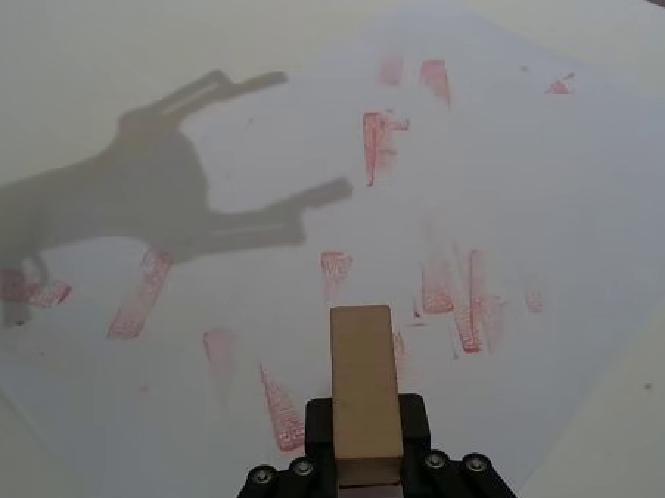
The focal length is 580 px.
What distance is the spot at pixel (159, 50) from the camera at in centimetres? 31.3 centimetres
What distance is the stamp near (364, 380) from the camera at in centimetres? 16.0 centimetres
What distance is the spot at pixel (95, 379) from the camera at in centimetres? 21.6 centimetres
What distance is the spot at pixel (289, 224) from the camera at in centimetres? 24.6 centimetres
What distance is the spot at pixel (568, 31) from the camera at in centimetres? 31.0 centimetres
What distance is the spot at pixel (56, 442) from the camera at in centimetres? 20.4 centimetres
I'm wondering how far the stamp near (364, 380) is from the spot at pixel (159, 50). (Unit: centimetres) 23.2 centimetres
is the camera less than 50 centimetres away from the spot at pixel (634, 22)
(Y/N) Y
